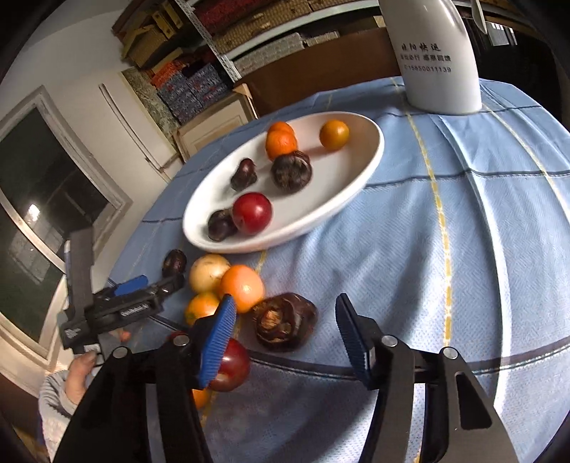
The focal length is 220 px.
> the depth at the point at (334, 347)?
12.5cm.
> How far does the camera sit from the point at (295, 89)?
93.1cm.
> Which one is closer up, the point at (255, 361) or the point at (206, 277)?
The point at (255, 361).
